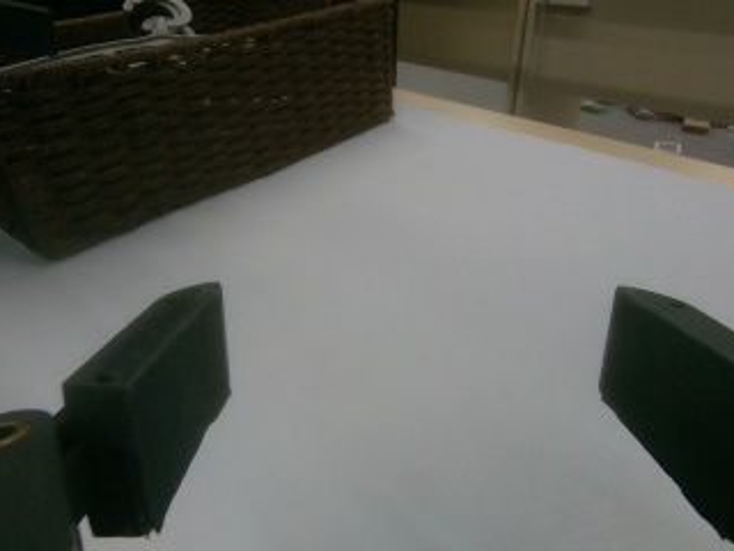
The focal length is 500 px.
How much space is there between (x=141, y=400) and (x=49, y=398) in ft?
0.732

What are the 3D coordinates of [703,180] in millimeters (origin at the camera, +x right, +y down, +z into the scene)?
(276, -78, 406)

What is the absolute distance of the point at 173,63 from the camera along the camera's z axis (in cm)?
35.2

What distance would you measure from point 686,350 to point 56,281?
354 mm

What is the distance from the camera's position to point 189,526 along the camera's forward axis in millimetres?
191

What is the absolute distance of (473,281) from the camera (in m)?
0.309

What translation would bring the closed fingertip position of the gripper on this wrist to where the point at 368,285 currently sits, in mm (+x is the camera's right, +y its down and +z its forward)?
(-8, -2, 198)

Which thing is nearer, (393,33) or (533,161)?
(533,161)

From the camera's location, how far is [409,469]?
0.208m

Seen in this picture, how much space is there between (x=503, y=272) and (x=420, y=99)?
0.390m

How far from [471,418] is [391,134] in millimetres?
353

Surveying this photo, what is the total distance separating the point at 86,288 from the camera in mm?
319

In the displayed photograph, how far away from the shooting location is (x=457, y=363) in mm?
255

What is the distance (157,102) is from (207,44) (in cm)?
5.7

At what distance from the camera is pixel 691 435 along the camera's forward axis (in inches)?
3.03

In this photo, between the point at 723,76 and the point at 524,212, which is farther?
the point at 723,76

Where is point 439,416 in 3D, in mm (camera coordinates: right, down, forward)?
(33, 65, 229)

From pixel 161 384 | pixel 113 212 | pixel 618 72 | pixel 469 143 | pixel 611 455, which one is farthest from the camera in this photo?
pixel 618 72

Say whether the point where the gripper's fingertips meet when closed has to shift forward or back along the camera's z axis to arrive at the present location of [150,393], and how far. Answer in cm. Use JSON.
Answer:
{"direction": "back", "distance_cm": 4.3}

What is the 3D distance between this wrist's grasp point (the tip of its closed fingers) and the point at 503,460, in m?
0.129

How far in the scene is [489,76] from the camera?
5.706 feet

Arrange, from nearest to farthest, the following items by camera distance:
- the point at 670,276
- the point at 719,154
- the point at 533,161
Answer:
the point at 670,276 < the point at 533,161 < the point at 719,154

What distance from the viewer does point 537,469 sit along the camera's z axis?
8.06 inches

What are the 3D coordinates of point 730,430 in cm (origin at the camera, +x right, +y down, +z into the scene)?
(5.2, 2.2, 7.0)

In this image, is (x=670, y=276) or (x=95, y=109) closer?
(x=670, y=276)

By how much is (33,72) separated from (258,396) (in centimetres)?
23.8

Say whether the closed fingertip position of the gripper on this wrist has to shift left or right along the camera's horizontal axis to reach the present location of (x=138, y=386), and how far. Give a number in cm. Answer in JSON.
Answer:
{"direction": "left", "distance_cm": 4.0}
